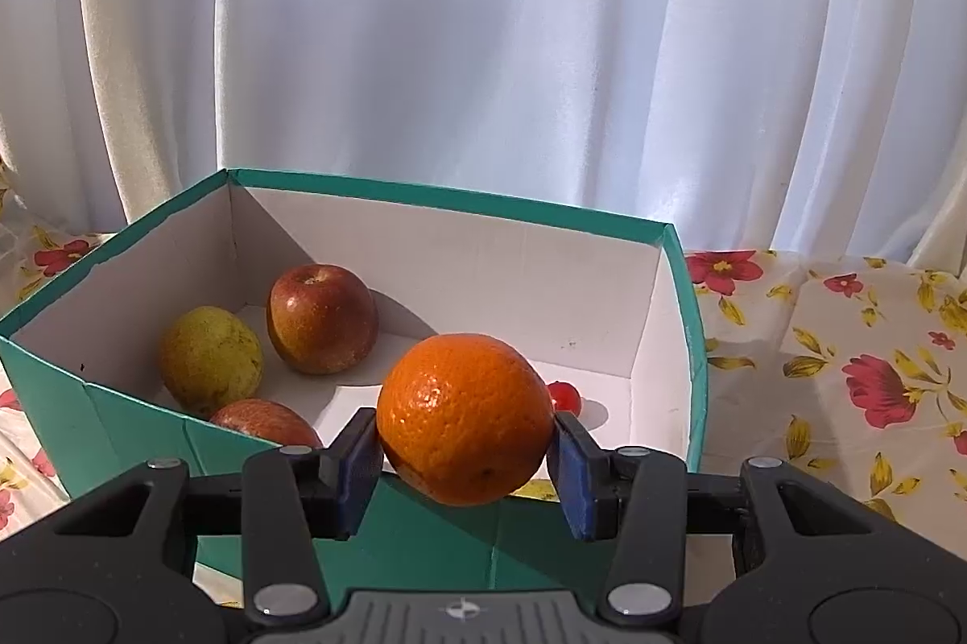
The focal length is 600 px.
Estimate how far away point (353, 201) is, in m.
0.363
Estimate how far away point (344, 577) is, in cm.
19.9
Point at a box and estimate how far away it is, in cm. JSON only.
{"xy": [590, 293], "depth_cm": 34.9}
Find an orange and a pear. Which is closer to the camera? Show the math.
Orange: at (464, 409), depth ~ 12.1 cm
Pear: at (210, 355), depth ~ 30.4 cm
Comparison: 12.1 < 30.4
Closer to the camera: orange
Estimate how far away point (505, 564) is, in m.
0.172
